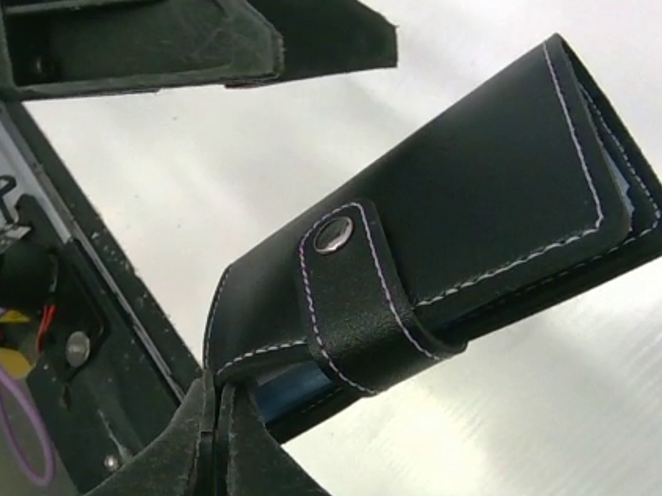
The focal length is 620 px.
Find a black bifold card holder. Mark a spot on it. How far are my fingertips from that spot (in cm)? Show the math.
Where the fingertips would meet: at (223, 391), depth ≈ 14.9 cm
Black bifold card holder: at (521, 200), depth ≈ 10.1 cm
Ahead = object depth − fingertip depth = 10.1 − 14.9 = -4.8 cm
Right of the fingertips ≈ 5.1 cm
Down from the fingertips ≈ -3.8 cm
Straight-line distance = √(ahead² + right² + down²) = √((-4.8)² + 5.1² + (-3.8)²) = 8.0 cm
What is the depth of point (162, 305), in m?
0.470
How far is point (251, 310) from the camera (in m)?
0.135
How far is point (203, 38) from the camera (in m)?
0.162
